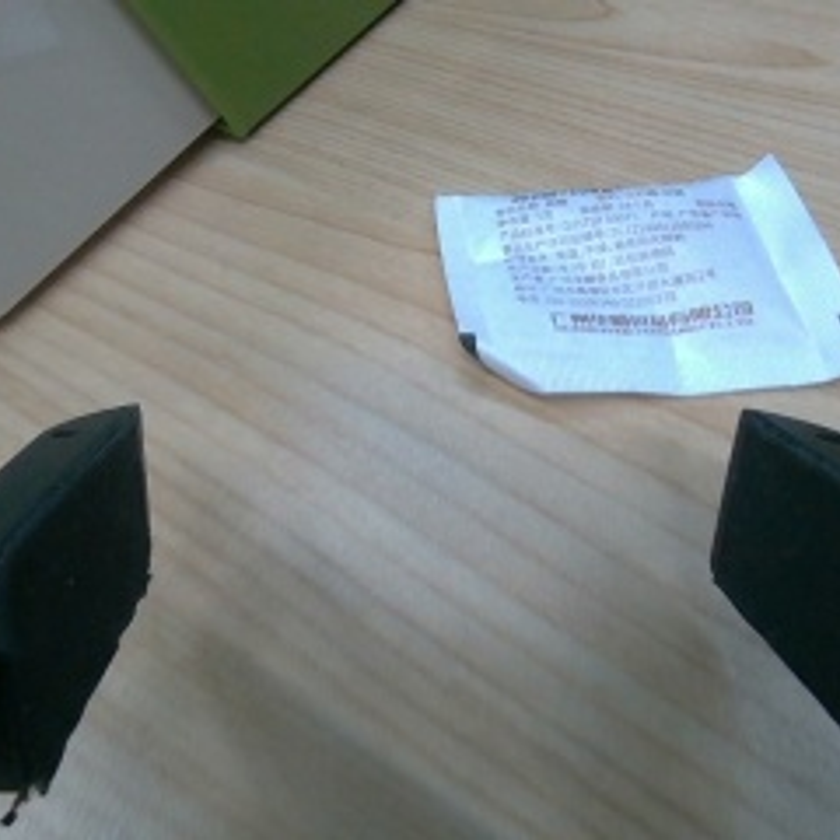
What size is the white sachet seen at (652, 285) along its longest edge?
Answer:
0.071 metres
